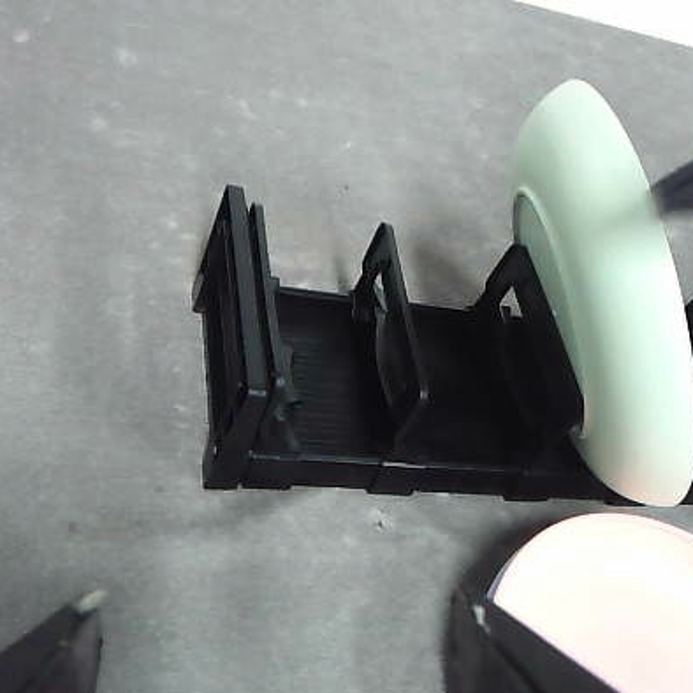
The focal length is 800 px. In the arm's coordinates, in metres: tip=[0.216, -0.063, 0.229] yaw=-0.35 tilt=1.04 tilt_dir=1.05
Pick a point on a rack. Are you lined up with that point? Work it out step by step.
Rack: at (407, 377)
Where the gripper would land if lowered straight down: below the picture
Offset right in the picture ≈ 0.096 m
Offset up in the picture ≈ 0.183 m
Picture right, in the arm's axes = (cos(yaw), sin(yaw)) = (cos(-0.35), sin(-0.35)) = (0.939, -0.343)
Picture up, in the arm's axes = (-sin(yaw), cos(yaw)) = (0.343, 0.939)
Move = offset right × picture right + offset up × picture up = 0.096 × (0.939, -0.343) + 0.183 × (0.343, 0.939) = (0.153, 0.139) m
Target = tip + move = (0.216, -0.063) + (0.153, 0.139) = (0.369, 0.076) m
Length of the move = √(0.153² + 0.139²) = 0.207 m
Lined up (within 0.02 m)? 0.207 ≥ 0.02, so no
